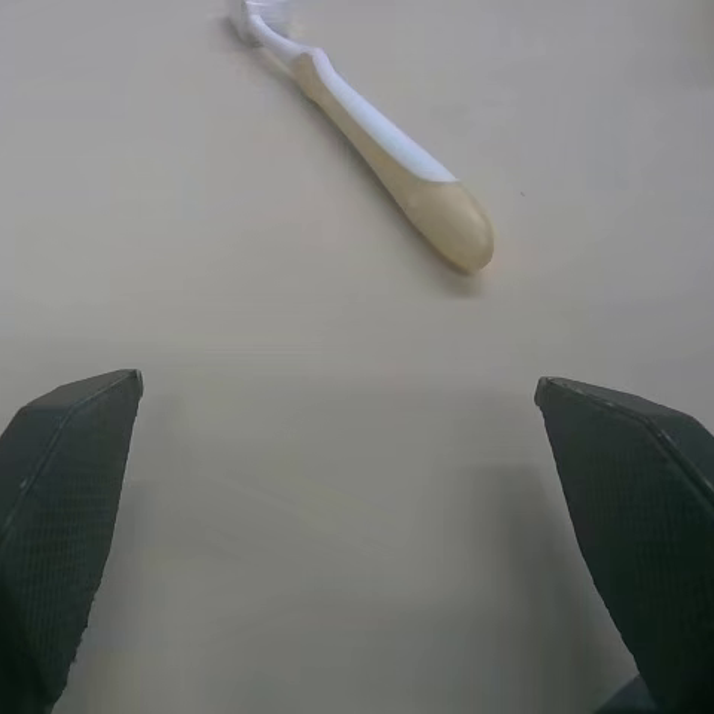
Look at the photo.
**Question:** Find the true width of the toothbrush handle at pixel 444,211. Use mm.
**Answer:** 12 mm

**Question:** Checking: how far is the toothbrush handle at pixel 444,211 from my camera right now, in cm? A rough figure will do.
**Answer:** 13 cm

